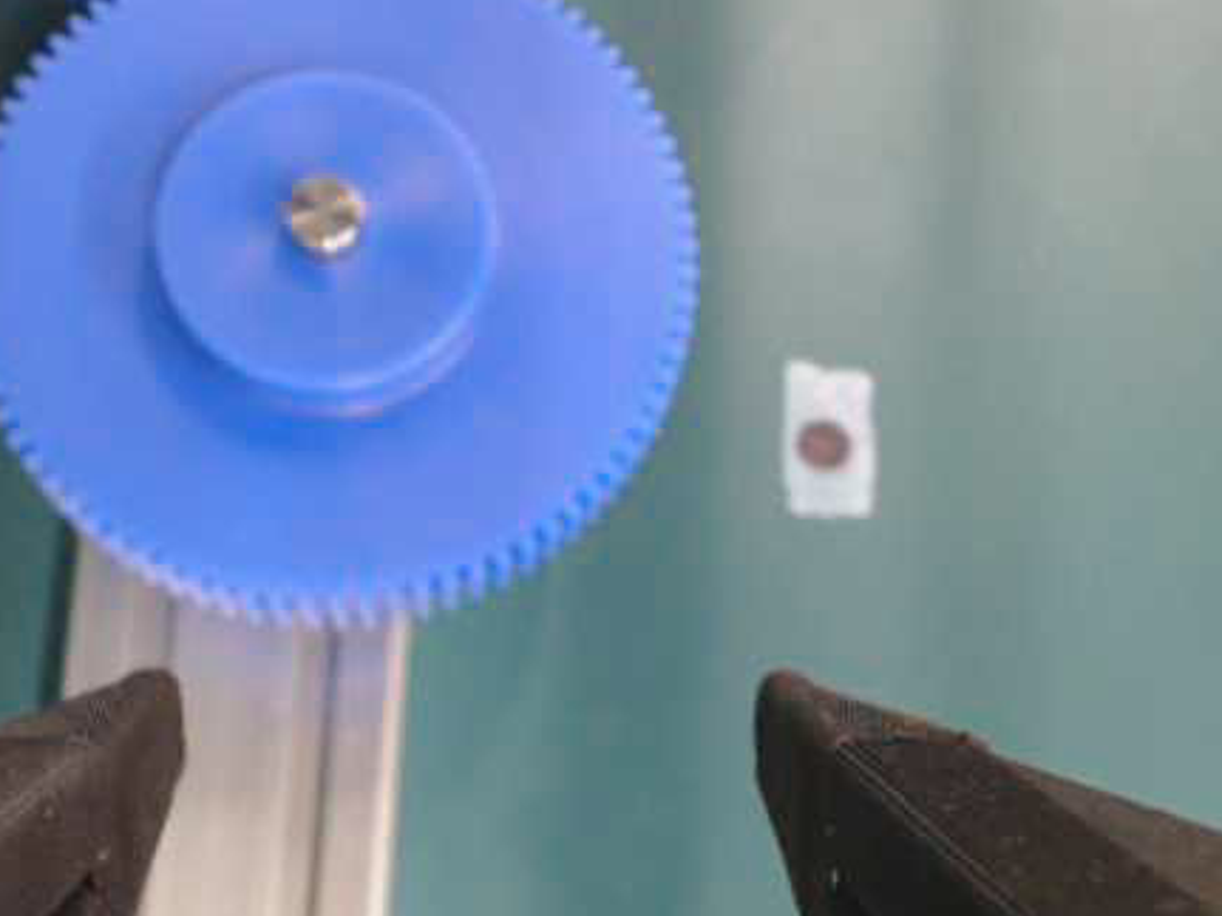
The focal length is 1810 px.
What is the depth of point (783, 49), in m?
0.393
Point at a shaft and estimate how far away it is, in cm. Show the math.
Location: (324, 211)
Edge pixels: (290, 216), (364, 216)
Span in pixels = 364 − 290 = 74 px
Real span ≈ 1.2 cm
Depth = focal length × real span / span in pixels = 1810 × 1.2 / 74 = 29.4 cm
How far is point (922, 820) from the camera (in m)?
0.123
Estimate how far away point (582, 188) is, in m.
0.306
